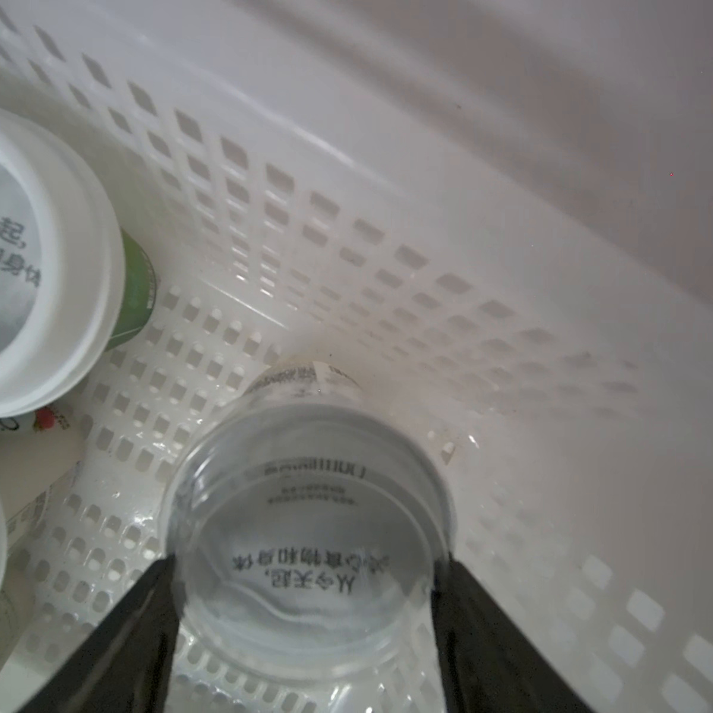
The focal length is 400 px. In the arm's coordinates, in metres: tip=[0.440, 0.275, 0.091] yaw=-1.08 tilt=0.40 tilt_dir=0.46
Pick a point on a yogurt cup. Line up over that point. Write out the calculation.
Yogurt cup: pixel (305, 495)
Spot straight below the gripper: (300, 582)
Error right in the picture ≈ 0.000 m
Error up in the picture ≈ 0.024 m
Picture right, in the arm's axes = (cos(yaw), sin(yaw)) = (cos(-1.08), sin(-1.08)) = (0.471, -0.882)
Picture up, in the arm's axes = (-sin(yaw), cos(yaw)) = (0.882, 0.471)
Move = error right × picture right + error up × picture up = 0.000 × (0.471, -0.882) + 0.024 × (0.882, 0.471) = (0.021, 0.011) m
New position = tip + move = (0.440, 0.275) + (0.021, 0.011) = (0.461, 0.286) m
Distance to move = √(0.021² + 0.011²) = 0.024 m
Lined up before the move (within 0.02 m)? 0.024 ≥ 0.02, so no
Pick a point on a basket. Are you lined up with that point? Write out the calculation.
Basket: pixel (375, 248)
Spot straight below the gripper: (300, 582)
Error right in the picture ≈ 0.017 m
Error up in the picture ≈ 0.074 m
Picture right, in the arm's axes = (cos(yaw), sin(yaw)) = (cos(-1.08), sin(-1.08)) = (0.471, -0.882)
Picture up, in the arm's axes = (-sin(yaw), cos(yaw)) = (0.882, 0.471)
Move = error right × picture right + error up × picture up = 0.017 × (0.471, -0.882) + 0.074 × (0.882, 0.471) = (0.073, 0.020) m
New position = tip + move = (0.440, 0.275) + (0.073, 0.020) = (0.513, 0.295) m
Distance to move = √(0.073² + 0.020²) = 0.076 m
Lined up (within 0.02 m)? 0.076 ≥ 0.02, so no
